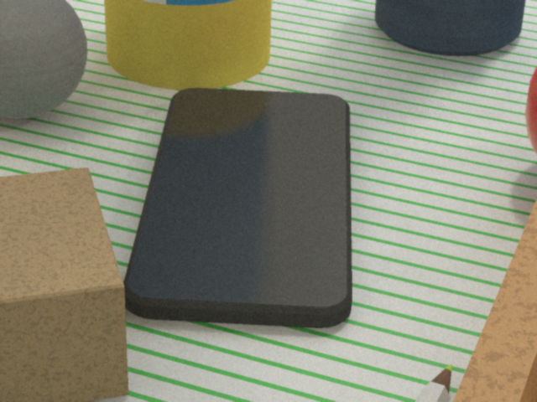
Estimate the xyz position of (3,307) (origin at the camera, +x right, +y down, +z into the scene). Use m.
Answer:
(-0.073, 0.030, 0.341)

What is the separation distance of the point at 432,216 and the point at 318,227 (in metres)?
0.050

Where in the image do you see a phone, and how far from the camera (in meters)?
(247, 212), 0.444 meters

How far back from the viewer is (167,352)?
1.274 feet

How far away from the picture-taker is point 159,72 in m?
0.542

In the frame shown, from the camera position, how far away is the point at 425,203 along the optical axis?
0.469m

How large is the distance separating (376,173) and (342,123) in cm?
3.0

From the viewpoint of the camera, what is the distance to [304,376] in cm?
38.0

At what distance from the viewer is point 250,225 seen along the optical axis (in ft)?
1.433

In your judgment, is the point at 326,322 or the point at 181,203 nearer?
the point at 326,322

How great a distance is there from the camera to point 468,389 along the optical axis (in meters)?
0.262

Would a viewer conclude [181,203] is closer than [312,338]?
No

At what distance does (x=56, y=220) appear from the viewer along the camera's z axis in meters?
0.376

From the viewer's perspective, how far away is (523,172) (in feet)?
1.609

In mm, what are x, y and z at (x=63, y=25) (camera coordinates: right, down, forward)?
(-82, -70, 491)

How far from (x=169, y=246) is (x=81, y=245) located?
6.4 centimetres

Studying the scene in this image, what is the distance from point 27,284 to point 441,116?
23.9 centimetres
